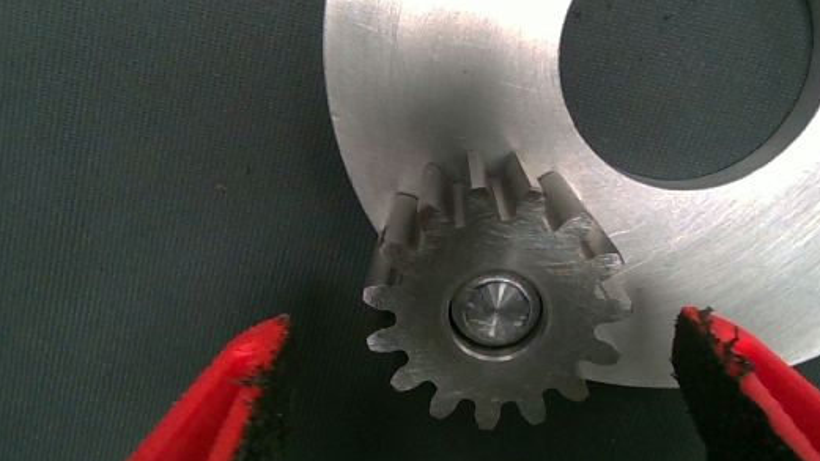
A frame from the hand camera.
(1) what is distance between the carrier pin at column 494, row 310 and the disc at column 444, row 33
Give it in inches.
Solution: 2.0 inches.
(2) Width of the carrier pin at column 494, row 310 please. Give it in inches.
Solution: 0.6 inches.
